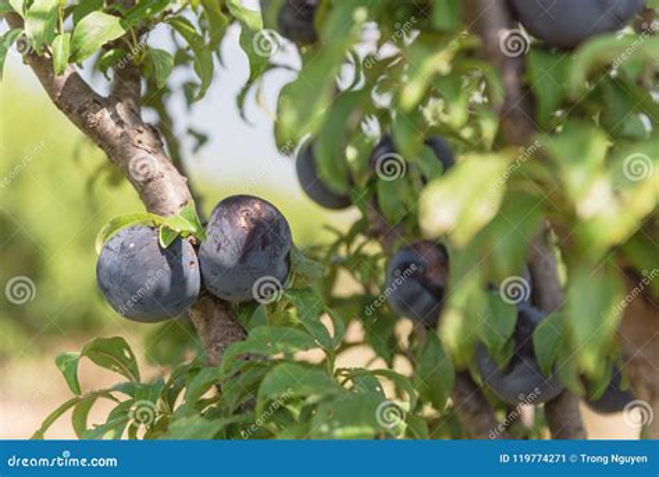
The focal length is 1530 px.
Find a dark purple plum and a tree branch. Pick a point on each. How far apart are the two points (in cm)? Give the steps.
Dark purple plum: pixel (245, 248), depth ≈ 79.8 cm
Tree branch: pixel (132, 162), depth ≈ 81.9 cm
Offset in the image plane ≈ 7.7 cm
Depth offset = 81.9 - 79.8 = 2.1 cm
Distance = √(offset in the image plane² + depth offset²) = √(7.7² + 2.1²) = 8.0 cm
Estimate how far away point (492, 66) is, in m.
0.626
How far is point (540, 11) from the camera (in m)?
0.641
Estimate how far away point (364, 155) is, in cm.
94.0
